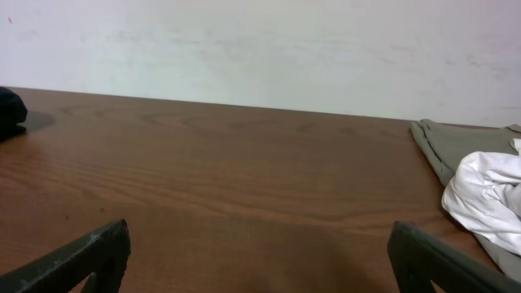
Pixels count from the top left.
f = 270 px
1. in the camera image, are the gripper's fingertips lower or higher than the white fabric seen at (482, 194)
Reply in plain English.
The gripper's fingertips are lower in the camera image.
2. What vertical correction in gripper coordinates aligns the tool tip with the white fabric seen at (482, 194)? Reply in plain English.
Go 10.5 centimeters down.
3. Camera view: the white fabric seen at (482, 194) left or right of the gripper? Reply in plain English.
Hmm, right.
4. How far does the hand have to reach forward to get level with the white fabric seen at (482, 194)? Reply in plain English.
18.0 centimeters in the pointing direction.
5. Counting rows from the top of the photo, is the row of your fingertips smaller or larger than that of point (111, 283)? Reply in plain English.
The row number is smaller for the fingertips.
